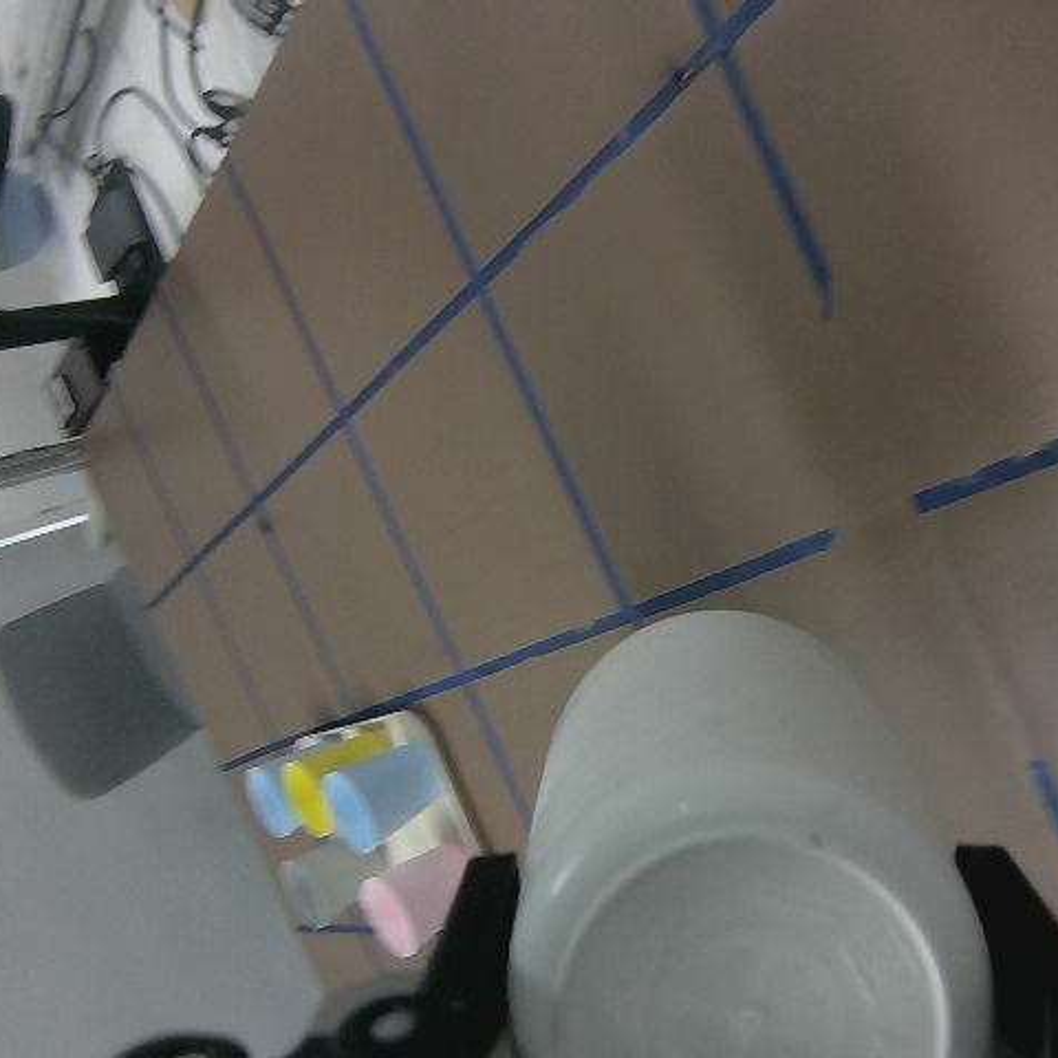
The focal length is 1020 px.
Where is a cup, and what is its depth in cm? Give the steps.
Location: (382, 792)
Edges: (334, 818), (442, 775)
Apparent span = √((442 − 334)² + (818 − 775)²) = 116 px
Physical span ≈ 9.8 cm
Distance = focal length × physical span ÷ apparent span = 1020 × 9.8 ÷ 116 = 86.2 cm
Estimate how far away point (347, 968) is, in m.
1.280
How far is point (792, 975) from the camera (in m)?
0.126
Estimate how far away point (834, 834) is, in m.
0.124
